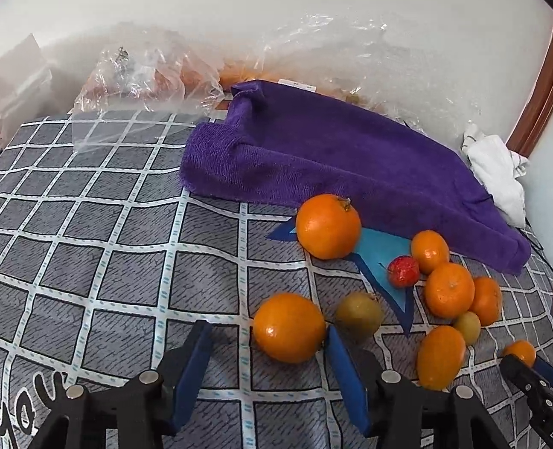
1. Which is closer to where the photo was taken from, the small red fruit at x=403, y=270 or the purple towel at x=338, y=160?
the small red fruit
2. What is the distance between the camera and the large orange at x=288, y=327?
10.5 cm
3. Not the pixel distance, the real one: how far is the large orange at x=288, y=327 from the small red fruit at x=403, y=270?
9.8 cm
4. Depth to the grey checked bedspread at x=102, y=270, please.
12.4 cm
